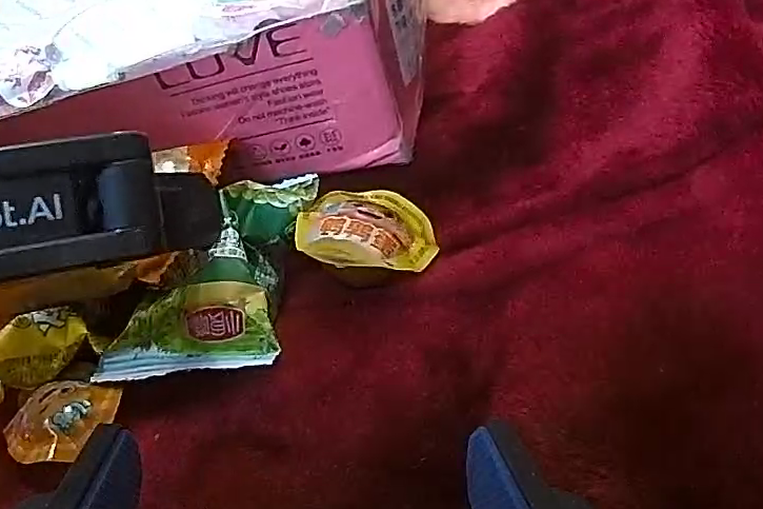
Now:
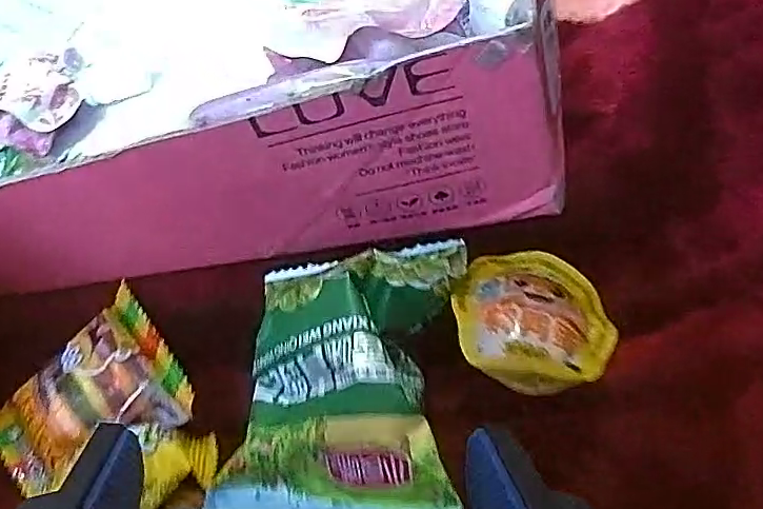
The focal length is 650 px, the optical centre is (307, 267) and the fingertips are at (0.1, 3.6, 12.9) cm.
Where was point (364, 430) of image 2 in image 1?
[213, 292]
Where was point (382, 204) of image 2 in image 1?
[259, 149]
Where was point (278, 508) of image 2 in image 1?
[148, 363]
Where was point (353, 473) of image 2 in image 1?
[203, 329]
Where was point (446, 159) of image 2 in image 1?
[305, 111]
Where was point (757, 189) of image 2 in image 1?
[584, 143]
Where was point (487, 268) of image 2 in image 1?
[337, 197]
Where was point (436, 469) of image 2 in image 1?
[263, 322]
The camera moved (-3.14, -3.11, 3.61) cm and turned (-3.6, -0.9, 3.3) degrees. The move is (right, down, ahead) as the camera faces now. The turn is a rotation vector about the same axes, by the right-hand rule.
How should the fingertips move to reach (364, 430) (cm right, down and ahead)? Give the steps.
Same point in image 1: (213, 292)
Lens distortion: small
With the camera's turn undone = (213, 292) rotated by (3.6, 0.9, -3.3) degrees = (224, 256)
Shift in y = 256 - 430 = -174 px
Pixels from centre = 256 - 267 = -11 px
Depth = (focal length × move down - pixels from centre × move ahead) / shift = (650 × (-3.11) - (-11) × 3.61) / (-174) = (-2021.5 - (-39.71)) / (-174) = -1981.79 / (-174) = 11.4 cm
Right of the camera = (x - centre x) × depth / focal length = (364 - 307) × 11.4 / 650 = 1.0 cm
Down from the camera = (y - centre y) × depth / focal length = (430 - 267) × 11.4 / 650 = 2.9 cm
From the fingertips = (right, down, depth) - fingertips = (1.0, 2.9, 11.4) - (0.1, 3.6, 12.9) = (0.9, -0.7, -1.5) cm
If I closed now, would that point be between the fingertips? maybe
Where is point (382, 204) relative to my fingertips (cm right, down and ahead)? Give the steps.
Same point in image 1: (259, 149)
Lens distortion: small
With the camera's turn undone = (259, 149) rotated by (3.6, 0.9, -3.3) degrees = (261, 109)
Shift in x = 261 - 382 = -121 px
Pixels from centre = 261 - 307 = -46 px
Depth = (focal length × move right - pixels from centre × move ahead) / shift = (650 × (-3.14) - (-46) × 3.61) / (-121) = (-2041 - (-166.06)) / (-121) = -1874.94 / (-121) = 15.5 cm
Right of the camera = (x - centre x) × depth / focal length = (382 - 307) × 15.5 / 650 = 1.8 cm
Down from the camera = (y - centre y) × depth / focal length = (204 - 267) × 15.5 / 650 = -1.5 cm
From the fingertips = (right, down, depth) - fingertips = (1.8, -1.5, 15.5) - (0.1, 3.6, 12.9) = (1.7, -5.1, 2.6) cm
If I closed now, would that point be between the fingertips? no
